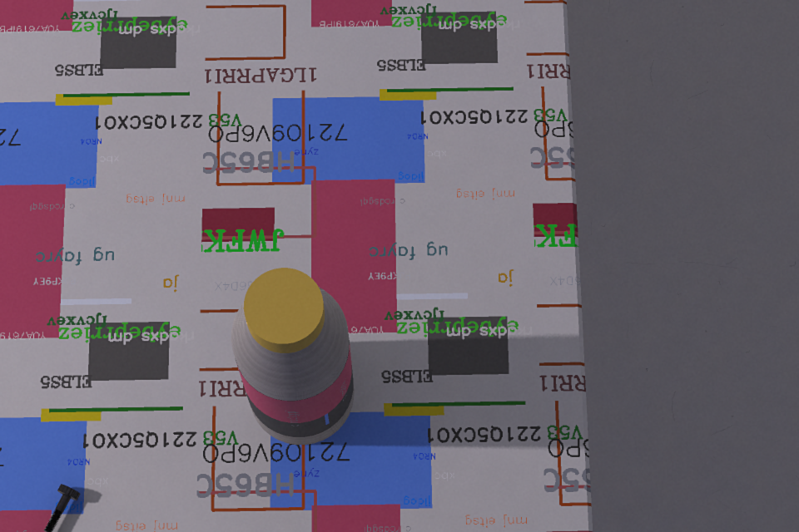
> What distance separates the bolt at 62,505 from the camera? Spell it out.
Eighty centimetres.
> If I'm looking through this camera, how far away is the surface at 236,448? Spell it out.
Eighty-one centimetres.
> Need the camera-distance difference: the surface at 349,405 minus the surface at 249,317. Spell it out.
Eleven centimetres.
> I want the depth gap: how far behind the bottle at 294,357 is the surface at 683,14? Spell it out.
Eighty-seven centimetres.
